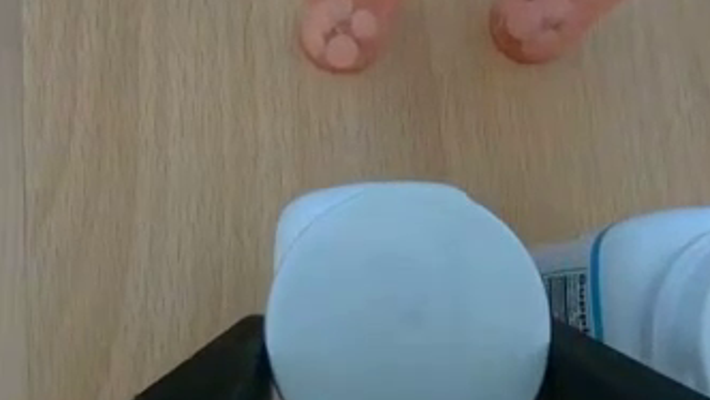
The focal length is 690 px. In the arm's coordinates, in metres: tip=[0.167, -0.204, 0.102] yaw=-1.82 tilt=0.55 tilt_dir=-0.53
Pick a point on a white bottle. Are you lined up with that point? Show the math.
White bottle: pixel (405, 328)
Going straight down, the gripper lands at: (399, 358)
Gap right in the picture ~ -0.004 m
Gap up in the picture ~ 0.004 m
Picture right, in the arm's axes = (cos(yaw), sin(yaw)) = (cos(-1.82), sin(-1.82)) = (-0.247, -0.969)
Picture up, in the arm's axes = (-sin(yaw), cos(yaw)) = (0.969, -0.247)
Move = gap right * picture right + gap up * picture up = -0.004 * (-0.247, -0.969) + 0.004 * (0.969, -0.247) = (0.005, 0.003) m
Target = tip + move = (0.167, -0.204) + (0.005, 0.003) = (0.172, -0.201) m
Length of the move = sqrt(0.005**2 + 0.003**2) = 0.006 m
Lined up (within 0.02 m)? 0.006 < 0.02, so yes
